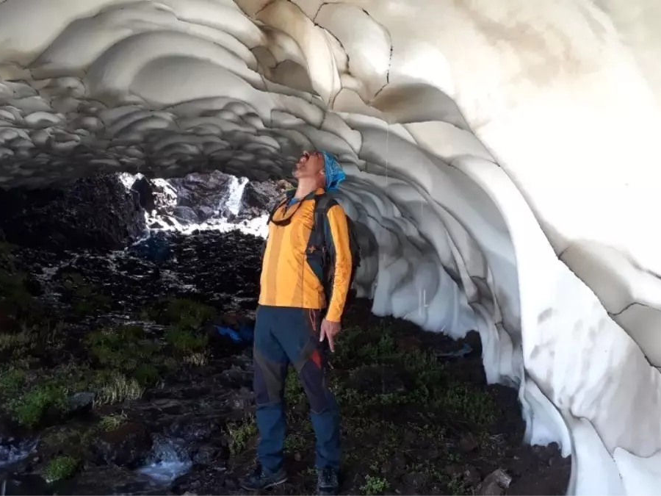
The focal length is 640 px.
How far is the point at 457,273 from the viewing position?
6.43 m

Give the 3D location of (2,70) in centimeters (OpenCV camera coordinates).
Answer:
(-262, -141, 510)

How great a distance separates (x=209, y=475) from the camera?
4.44 m

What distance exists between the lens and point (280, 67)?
4.69 meters

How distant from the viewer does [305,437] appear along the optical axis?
4.69 metres

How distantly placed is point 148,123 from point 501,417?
516 centimetres

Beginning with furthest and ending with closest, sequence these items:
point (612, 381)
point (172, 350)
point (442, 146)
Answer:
point (172, 350) > point (442, 146) > point (612, 381)

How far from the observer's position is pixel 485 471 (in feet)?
14.0

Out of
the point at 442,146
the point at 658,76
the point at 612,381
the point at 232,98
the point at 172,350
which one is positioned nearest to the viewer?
the point at 658,76

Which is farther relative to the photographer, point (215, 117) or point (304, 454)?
point (215, 117)

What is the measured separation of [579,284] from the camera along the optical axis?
10.3 ft

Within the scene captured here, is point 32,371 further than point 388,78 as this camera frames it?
Yes

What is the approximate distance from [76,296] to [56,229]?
5127 millimetres

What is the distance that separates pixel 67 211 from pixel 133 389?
11824 mm

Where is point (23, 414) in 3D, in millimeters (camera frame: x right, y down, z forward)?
(-2667, 1440, 5544)

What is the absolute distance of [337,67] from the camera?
144 inches

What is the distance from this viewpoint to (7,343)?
27.4 ft

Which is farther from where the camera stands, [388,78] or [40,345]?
[40,345]

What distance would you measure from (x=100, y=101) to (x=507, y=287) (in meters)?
4.22

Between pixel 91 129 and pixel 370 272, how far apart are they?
5.25 metres

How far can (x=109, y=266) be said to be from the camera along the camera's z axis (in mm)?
15465

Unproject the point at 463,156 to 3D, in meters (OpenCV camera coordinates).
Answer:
(0.81, -0.55, 3.94)

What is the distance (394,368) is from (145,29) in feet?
12.8
